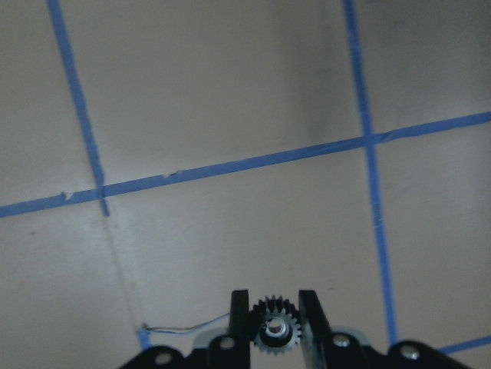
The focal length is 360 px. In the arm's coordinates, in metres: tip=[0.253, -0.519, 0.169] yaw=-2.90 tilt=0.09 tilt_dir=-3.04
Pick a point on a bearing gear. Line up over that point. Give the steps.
Bearing gear: at (278, 334)
Spot straight below the gripper: (273, 313)
Offset right in the image ≈ 0.001 m
Offset up in the image ≈ -0.005 m
Image right, in the arm's axes = (cos(yaw), sin(yaw)) = (cos(-2.90), sin(-2.90)) = (-0.971, -0.239)
Image up, in the arm's axes = (-sin(yaw), cos(yaw)) = (0.239, -0.971)
Move = offset right × image right + offset up × image up = 0.001 × (-0.971, -0.239) + (-0.005) × (0.239, -0.971) = (-0.002, 0.005) m
Goal = tip + move = (0.253, -0.519) + (-0.002, 0.005) = (0.251, -0.514) m
Distance to move = √((-0.002)² + 0.005²) = 0.005 m
Lined up before moving (within 0.02 m)? 0.005 < 0.02, so yes
